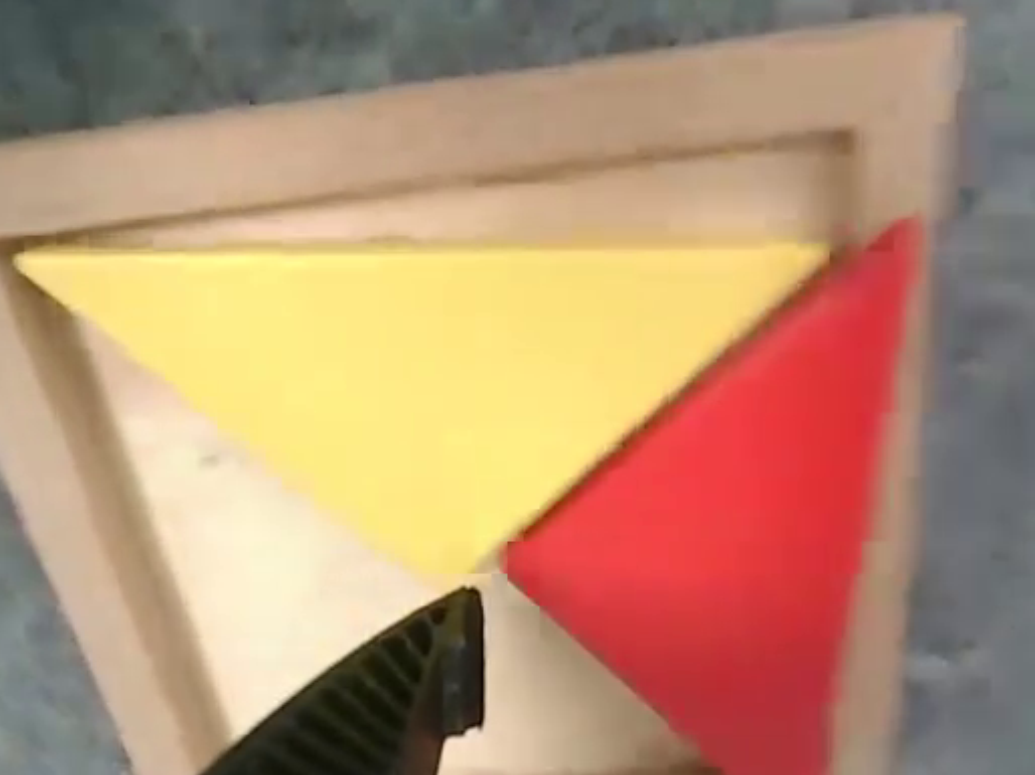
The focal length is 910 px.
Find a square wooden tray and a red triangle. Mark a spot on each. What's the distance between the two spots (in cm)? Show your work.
Square wooden tray: at (210, 592), depth: about 14.4 cm
Red triangle: at (703, 562), depth: about 13.3 cm
Offset in the image plane: about 7.6 cm
Depth offset = 14.4 - 13.3 = 1.1 cm
Straight-line distance = sqrt(offset in the image plane^2 + depth offset^2) = sqrt(7.6^2 + 1.1^2) = 7.7 cm
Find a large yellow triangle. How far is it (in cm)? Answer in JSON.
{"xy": [433, 387], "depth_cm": 12.1}
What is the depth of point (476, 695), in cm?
11.5
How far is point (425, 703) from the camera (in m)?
0.105
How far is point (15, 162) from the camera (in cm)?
10.8
